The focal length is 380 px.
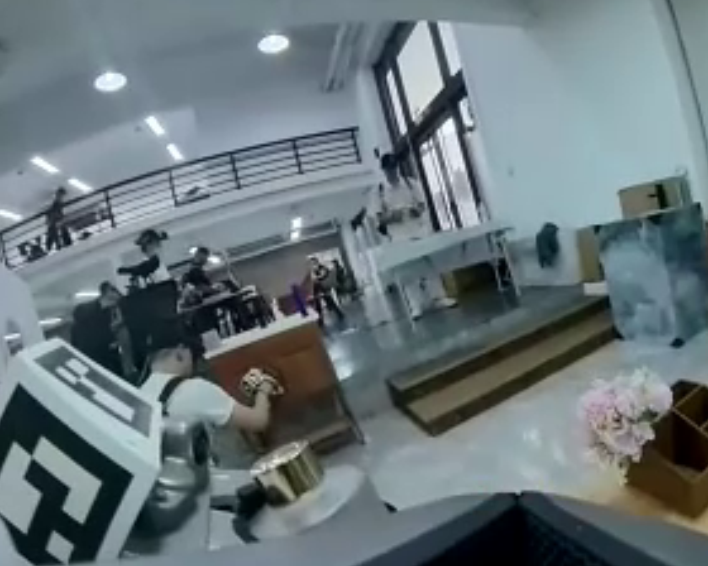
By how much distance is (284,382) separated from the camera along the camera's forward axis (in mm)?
2007

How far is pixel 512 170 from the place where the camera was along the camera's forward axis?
11.168 ft

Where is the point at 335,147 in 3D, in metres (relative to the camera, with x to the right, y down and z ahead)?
(-0.450, -2.574, 7.550)

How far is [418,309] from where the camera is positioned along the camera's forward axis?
384.6cm

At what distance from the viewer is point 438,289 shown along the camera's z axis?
13.003 ft

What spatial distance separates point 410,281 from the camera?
3.31 m

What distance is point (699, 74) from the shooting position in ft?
4.89

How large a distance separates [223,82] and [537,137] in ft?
20.26

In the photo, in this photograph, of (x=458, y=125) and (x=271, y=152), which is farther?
(x=271, y=152)

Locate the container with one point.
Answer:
[292,478]

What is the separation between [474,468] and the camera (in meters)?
1.41

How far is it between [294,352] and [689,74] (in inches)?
110.20

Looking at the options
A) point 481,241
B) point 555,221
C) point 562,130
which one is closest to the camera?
point 562,130

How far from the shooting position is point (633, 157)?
200.7 cm

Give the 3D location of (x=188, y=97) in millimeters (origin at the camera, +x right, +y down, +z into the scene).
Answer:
(-3138, -3241, 6976)

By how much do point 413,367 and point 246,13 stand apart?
2.45 metres

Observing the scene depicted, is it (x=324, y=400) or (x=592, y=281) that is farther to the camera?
(x=592, y=281)

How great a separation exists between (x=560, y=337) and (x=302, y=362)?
1.57 m
